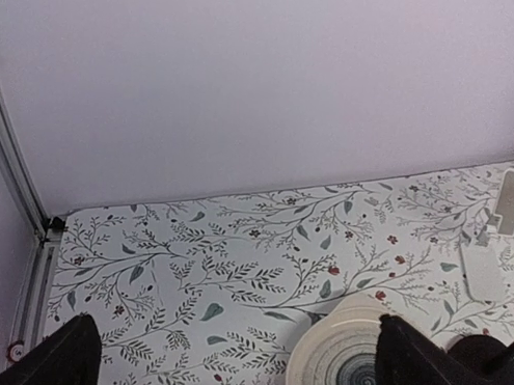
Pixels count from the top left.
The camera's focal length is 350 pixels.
### Is the black pole stand at (482, 354) higher or lower than the gripper's aim point in the wrist camera, and by what distance? Report lengths in centimetres. Count up as positive.
-26.4

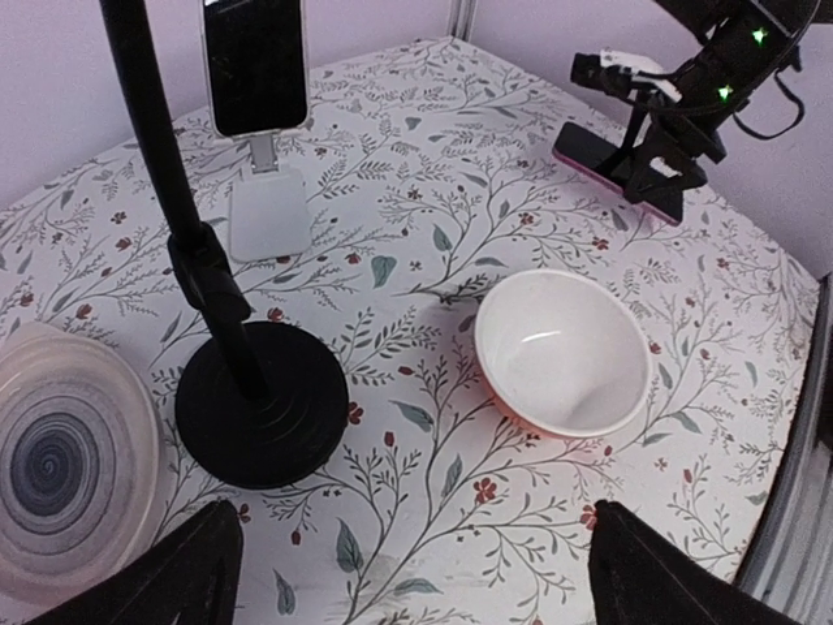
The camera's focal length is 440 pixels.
### Is the phone at (255, 52) higher or lower than the gripper's aim point in the wrist camera, and by what distance? Report lengths in centimetres. Positive means up.
13.5

